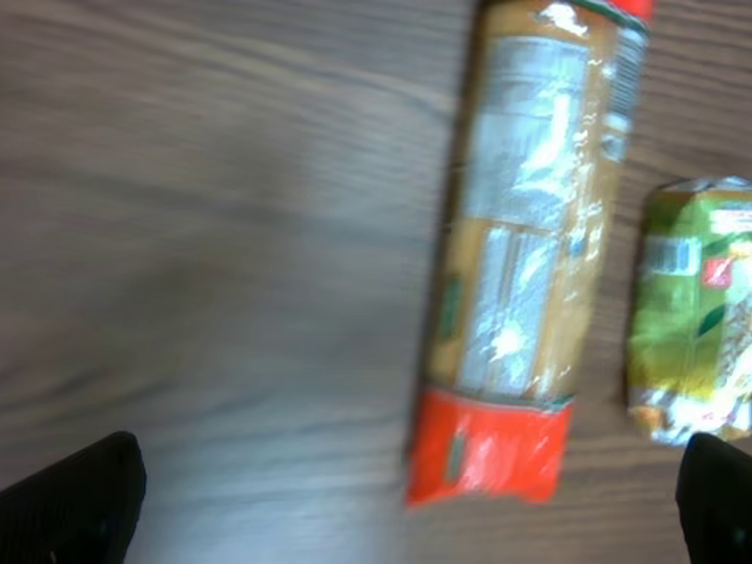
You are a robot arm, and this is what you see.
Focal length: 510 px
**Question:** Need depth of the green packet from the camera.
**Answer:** approximately 25.8 cm

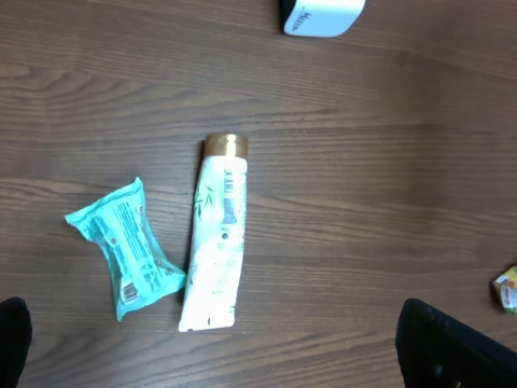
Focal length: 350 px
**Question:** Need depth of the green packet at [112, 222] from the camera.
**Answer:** approximately 35.1 cm

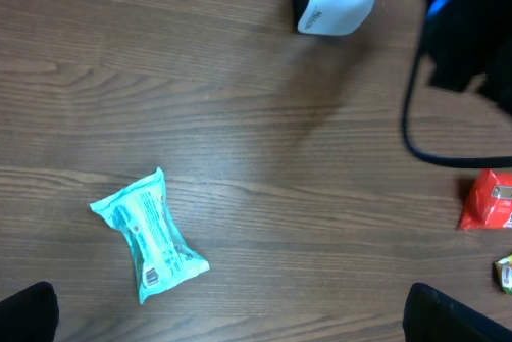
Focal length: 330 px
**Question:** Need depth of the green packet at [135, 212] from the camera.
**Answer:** approximately 35.0 cm

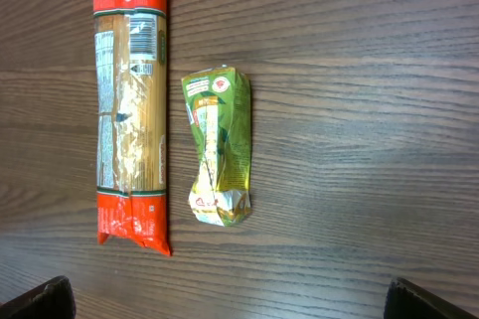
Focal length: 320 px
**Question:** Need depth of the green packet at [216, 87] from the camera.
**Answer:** approximately 27.4 cm

